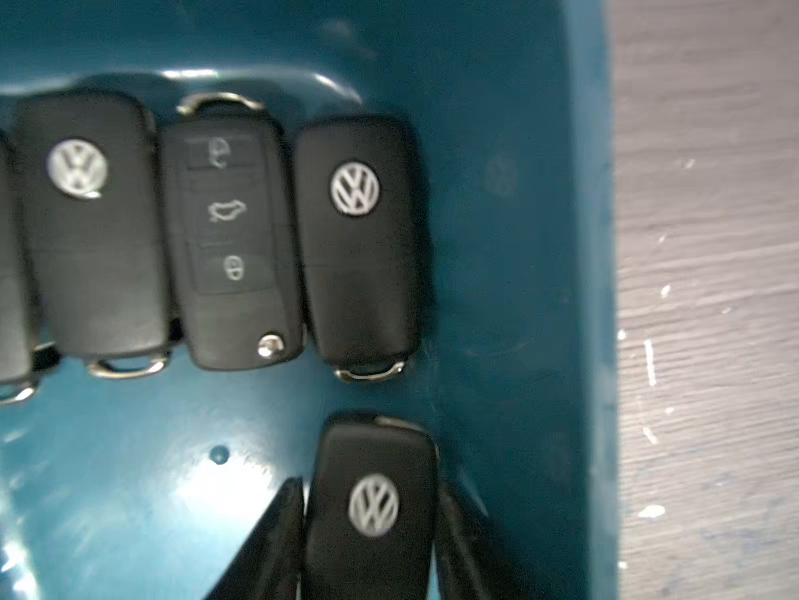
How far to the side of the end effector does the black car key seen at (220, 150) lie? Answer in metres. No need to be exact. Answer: 0.04 m left.
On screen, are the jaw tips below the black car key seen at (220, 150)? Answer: Yes.
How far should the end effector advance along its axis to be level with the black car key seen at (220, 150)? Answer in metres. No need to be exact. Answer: 0.02 m forward.
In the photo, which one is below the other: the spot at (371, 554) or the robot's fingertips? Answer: The spot at (371, 554).
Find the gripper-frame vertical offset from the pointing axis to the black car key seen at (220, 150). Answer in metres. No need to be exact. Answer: 0.08 m up.
